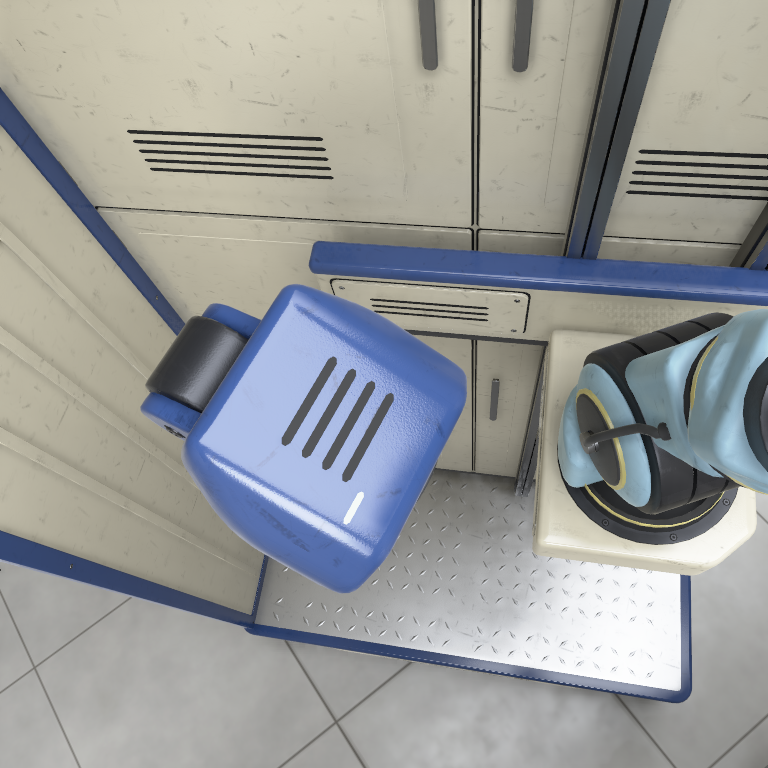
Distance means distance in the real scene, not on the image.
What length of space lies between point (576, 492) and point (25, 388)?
0.472 meters

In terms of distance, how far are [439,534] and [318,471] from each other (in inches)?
42.79

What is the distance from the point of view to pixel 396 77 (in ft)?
1.530

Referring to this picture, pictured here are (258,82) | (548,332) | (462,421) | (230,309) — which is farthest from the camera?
(462,421)

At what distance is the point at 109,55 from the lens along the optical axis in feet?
1.594

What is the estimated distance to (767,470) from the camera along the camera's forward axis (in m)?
0.321

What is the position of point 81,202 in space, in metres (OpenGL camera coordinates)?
(-0.278, 0.167, -0.645)

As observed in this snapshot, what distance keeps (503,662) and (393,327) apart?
1.065 meters

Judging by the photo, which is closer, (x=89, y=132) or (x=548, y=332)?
(x=89, y=132)

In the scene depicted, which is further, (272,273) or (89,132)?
(272,273)

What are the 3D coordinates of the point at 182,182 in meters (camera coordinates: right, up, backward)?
(-0.175, 0.175, -0.607)

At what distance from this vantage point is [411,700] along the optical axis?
4.355 feet

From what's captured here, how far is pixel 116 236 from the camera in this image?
0.707 m

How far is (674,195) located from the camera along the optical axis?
52.7cm

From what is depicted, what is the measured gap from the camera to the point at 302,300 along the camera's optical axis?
0.244 meters

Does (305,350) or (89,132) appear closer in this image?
(305,350)

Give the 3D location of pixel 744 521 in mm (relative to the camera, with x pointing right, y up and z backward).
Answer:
(284, -108, -552)

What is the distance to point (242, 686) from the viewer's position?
1372mm

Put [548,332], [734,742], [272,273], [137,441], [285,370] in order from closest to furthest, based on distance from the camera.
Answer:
[285,370]
[548,332]
[272,273]
[137,441]
[734,742]

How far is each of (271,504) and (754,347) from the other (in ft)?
0.773

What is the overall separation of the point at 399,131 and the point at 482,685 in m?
1.122

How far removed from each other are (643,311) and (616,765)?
100.8 cm

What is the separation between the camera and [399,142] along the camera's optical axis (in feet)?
1.709
